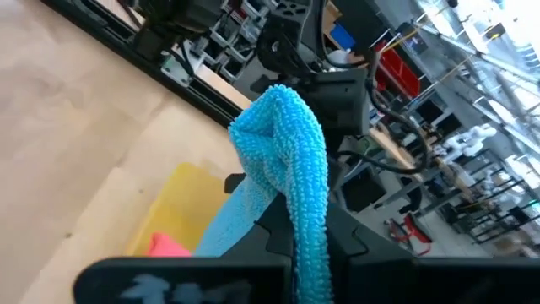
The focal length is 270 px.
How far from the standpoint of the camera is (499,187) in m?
4.022

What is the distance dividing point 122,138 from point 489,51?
4941 mm

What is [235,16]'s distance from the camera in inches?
81.85

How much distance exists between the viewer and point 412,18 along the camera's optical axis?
3814mm

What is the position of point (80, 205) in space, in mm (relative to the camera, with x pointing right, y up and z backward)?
(-177, -49, -252)

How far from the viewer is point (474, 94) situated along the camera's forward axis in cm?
404.9

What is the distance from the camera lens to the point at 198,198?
36.0cm

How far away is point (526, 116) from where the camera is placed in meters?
3.854

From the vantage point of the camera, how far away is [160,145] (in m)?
0.374

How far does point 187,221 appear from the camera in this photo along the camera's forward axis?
32.5 cm

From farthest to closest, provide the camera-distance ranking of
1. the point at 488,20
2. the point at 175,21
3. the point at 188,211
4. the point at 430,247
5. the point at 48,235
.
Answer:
the point at 488,20 → the point at 430,247 → the point at 175,21 → the point at 188,211 → the point at 48,235

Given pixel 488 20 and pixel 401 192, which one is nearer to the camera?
pixel 401 192

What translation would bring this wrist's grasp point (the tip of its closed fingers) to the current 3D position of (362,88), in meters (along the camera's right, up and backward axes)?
(0.087, 0.087, -0.180)

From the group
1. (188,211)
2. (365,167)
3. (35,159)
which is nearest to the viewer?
(35,159)

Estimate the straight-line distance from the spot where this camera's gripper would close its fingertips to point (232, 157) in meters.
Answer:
0.375

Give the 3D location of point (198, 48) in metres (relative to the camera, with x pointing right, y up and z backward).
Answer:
(-0.142, 0.206, -0.537)

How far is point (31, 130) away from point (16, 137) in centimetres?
1.6

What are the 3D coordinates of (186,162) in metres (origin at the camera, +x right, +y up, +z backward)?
(-0.119, -0.014, -0.389)

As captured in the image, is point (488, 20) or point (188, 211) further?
point (488, 20)

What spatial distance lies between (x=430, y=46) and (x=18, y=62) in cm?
479.8

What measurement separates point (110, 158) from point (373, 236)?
316mm

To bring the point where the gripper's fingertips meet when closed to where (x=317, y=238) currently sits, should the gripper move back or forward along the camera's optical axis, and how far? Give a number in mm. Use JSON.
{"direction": "back", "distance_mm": 37}

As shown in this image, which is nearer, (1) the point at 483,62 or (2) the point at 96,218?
(2) the point at 96,218

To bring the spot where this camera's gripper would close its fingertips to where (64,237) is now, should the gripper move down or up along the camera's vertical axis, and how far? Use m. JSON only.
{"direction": "down", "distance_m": 0.053}

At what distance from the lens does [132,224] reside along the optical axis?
0.903 ft

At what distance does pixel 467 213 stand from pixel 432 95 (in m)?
1.978

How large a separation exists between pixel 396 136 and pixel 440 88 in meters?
1.774
